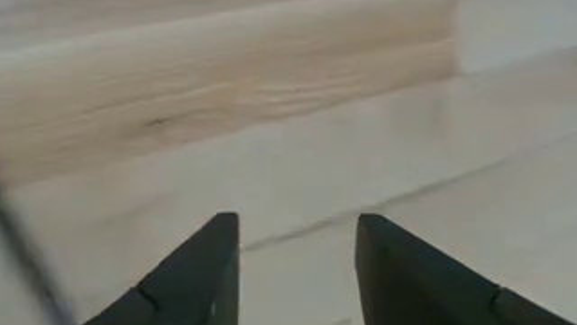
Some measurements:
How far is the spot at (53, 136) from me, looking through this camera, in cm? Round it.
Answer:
19cm
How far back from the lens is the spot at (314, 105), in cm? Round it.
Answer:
23cm
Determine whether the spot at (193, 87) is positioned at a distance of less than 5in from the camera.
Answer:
No
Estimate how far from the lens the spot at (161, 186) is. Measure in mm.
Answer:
206mm
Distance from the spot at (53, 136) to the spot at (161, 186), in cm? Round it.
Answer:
4cm
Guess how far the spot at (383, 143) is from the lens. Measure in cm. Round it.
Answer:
25cm
